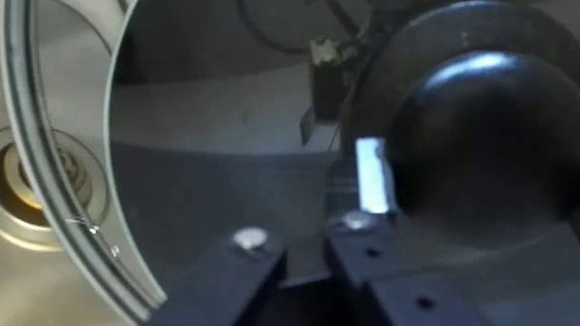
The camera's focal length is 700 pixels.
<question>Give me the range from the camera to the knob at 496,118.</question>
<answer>14.8 centimetres.</answer>
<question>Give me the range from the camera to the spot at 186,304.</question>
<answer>10.5 centimetres.</answer>
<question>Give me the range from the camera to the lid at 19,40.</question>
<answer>20.2 centimetres.</answer>
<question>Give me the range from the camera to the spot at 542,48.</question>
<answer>14.9 centimetres.</answer>
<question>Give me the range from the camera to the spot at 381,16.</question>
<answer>18.8 centimetres.</answer>
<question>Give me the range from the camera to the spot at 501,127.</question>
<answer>14.8 centimetres.</answer>
